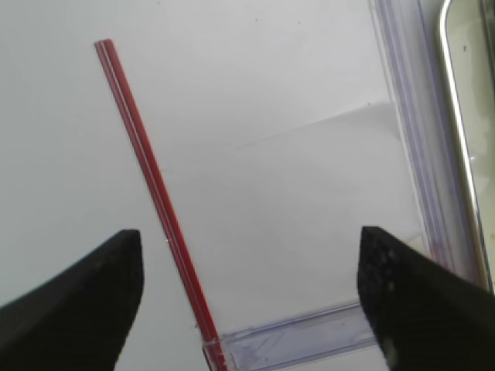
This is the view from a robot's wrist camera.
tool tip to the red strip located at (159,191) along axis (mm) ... 124
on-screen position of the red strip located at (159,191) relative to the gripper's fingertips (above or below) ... above
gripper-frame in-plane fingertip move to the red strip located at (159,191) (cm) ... left by 5.8 and down by 3.5
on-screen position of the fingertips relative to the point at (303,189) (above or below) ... below
